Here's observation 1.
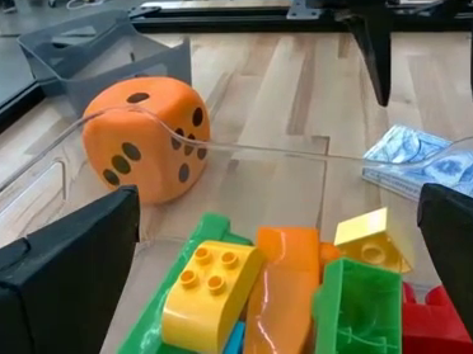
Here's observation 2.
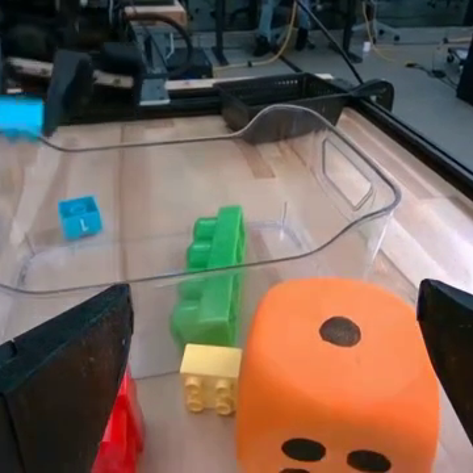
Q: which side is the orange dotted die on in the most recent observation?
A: right
